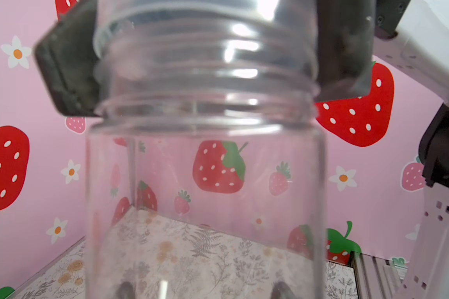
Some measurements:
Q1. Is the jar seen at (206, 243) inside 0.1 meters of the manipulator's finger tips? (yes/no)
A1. yes

